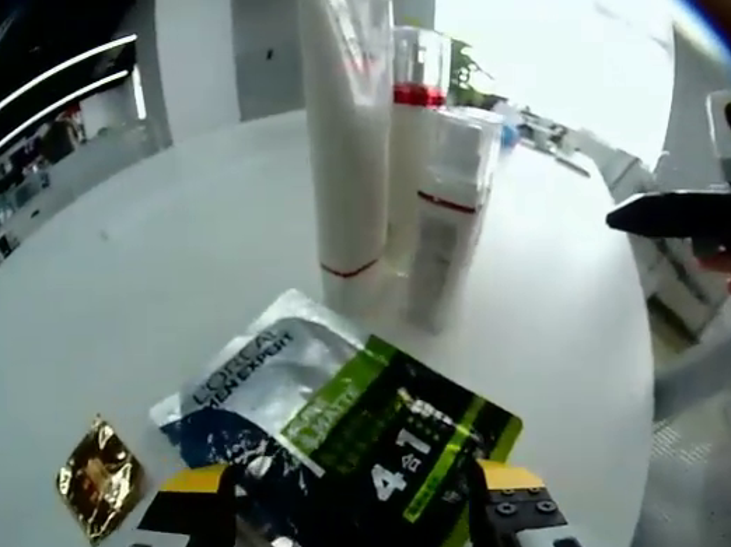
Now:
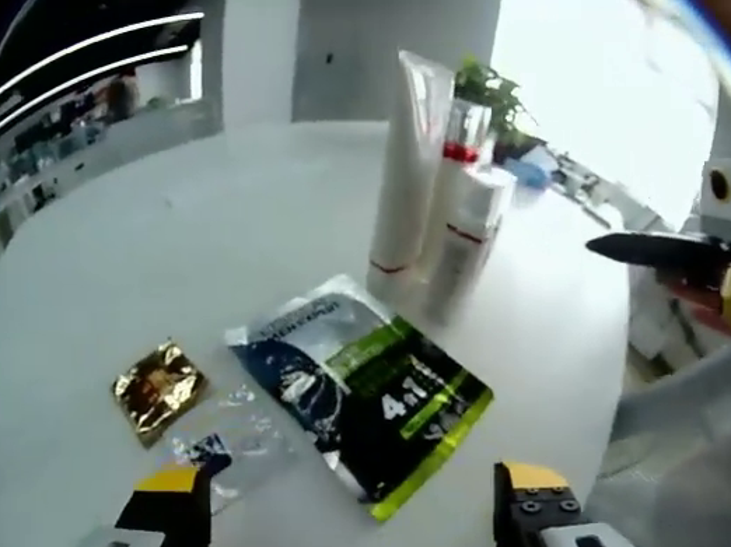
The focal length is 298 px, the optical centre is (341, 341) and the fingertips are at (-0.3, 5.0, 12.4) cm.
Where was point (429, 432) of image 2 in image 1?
[443, 502]
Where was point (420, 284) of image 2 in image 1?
[397, 279]
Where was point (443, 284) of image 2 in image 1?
[426, 280]
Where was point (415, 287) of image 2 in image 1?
[389, 284]
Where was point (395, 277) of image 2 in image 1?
[357, 281]
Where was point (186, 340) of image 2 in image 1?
[119, 416]
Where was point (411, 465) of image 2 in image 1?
out of view
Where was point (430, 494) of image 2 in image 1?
out of view
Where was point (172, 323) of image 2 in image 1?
[113, 388]
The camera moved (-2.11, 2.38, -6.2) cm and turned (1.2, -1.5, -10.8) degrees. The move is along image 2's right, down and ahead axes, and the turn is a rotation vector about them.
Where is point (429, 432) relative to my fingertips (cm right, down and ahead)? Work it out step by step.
Match in image 1: (443, 502)
Lens distortion: too large to triangulate
Depth by eye ≈ 16.6 cm
Right of the camera ≈ 5.2 cm
Down from the camera ≈ 5.4 cm
Offset = (right, down, depth) − fingertips = (5.2, 5.4, 16.6) − (-0.3, 5.0, 12.4) = (5.5, 0.4, 4.2) cm
Between the fingers? no
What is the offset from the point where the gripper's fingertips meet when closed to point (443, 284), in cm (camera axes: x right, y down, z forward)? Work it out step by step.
Match in image 1: (426, 280)
Lens distortion: too large to triangulate
Depth by eye ≈ 20.3 cm
Right of the camera ≈ 7.3 cm
Down from the camera ≈ -4.1 cm
Offset = (right, down, depth) − fingertips = (7.3, -4.1, 20.3) − (-0.3, 5.0, 12.4) = (7.6, -9.1, 7.9) cm
Between the fingers? no
